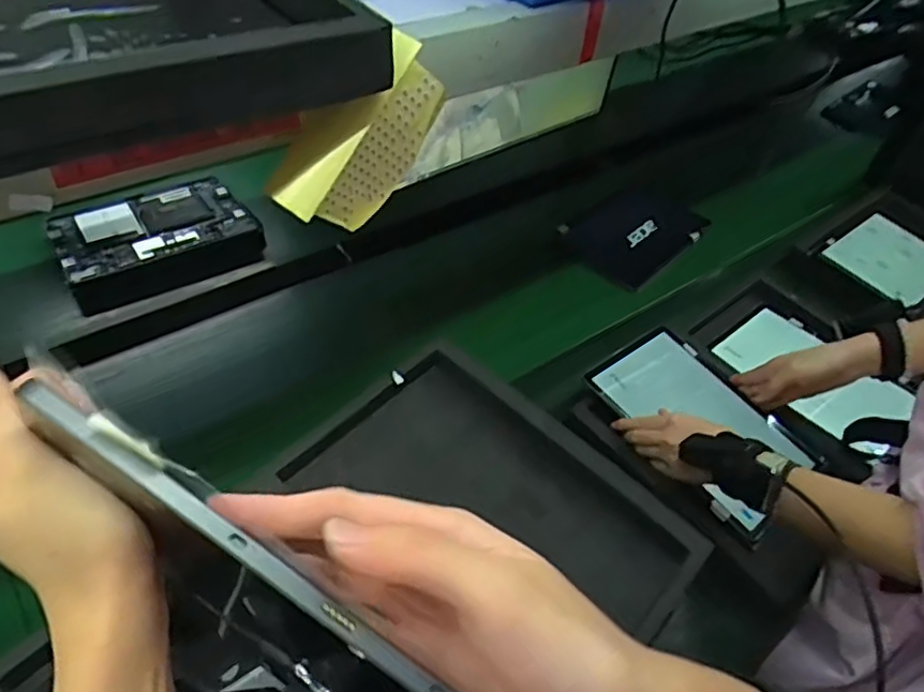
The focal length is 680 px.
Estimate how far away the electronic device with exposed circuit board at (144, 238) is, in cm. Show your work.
Endpoints: (63, 276), (255, 215)
Actual size ≈ 29.9 cm
Apparent size = √((255 − 63)² + (276 − 215)²) = 201 px
Depth = focal length × actual size ÷ apparent size = 680 × 29.9 ÷ 201 = 101.2 cm
